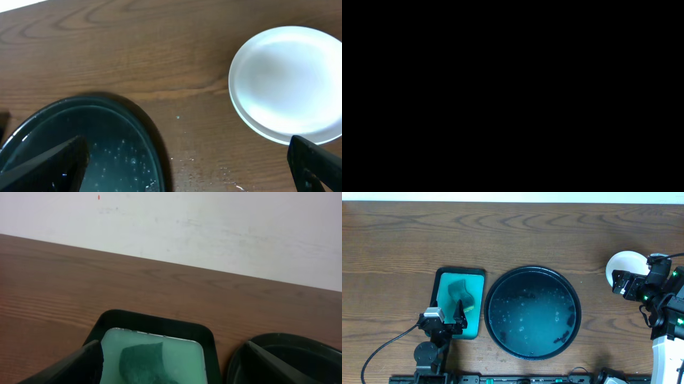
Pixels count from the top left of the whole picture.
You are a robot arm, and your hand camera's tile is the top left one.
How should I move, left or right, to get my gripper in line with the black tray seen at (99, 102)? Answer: left
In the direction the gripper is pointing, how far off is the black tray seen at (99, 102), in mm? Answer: 254 mm
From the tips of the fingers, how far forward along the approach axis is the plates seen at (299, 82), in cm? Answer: 21.6 cm
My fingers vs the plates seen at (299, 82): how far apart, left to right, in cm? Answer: right by 17.9 cm
